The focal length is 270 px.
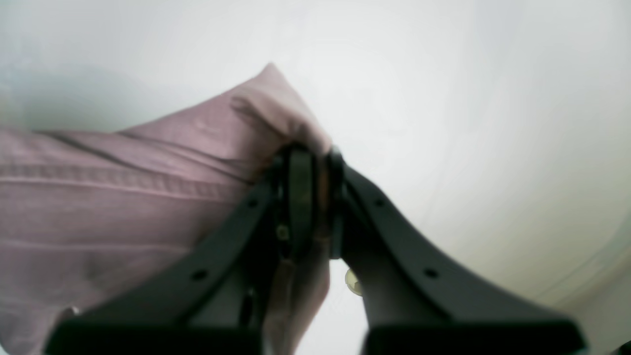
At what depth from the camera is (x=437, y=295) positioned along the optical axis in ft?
0.172

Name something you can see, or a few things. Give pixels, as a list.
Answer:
- t-shirt (122,207)

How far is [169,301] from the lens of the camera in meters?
0.051

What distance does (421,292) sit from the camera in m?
0.054

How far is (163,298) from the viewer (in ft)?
0.171

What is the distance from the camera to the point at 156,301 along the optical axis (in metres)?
0.051

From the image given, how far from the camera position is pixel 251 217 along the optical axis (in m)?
0.079

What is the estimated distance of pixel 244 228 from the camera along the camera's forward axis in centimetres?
7.5

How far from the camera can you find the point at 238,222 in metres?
0.078
